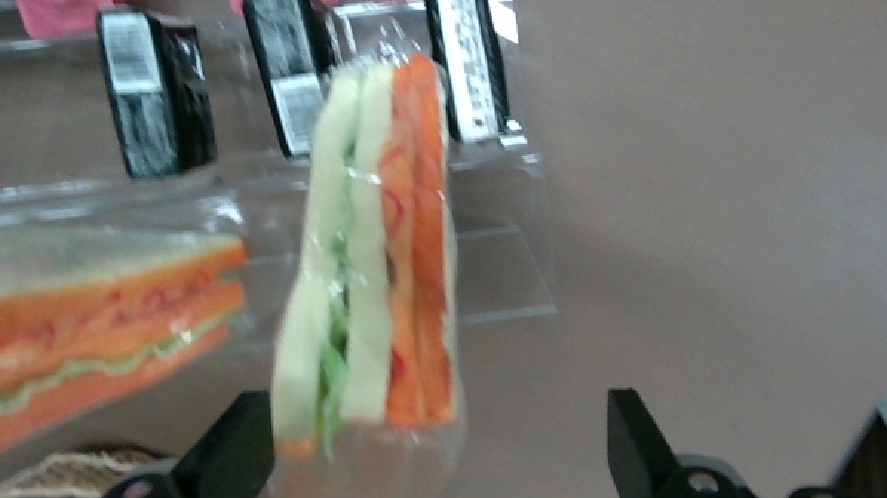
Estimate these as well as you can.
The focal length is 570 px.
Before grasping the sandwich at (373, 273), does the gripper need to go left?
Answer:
yes
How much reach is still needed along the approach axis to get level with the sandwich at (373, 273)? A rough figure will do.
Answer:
3 centimeters
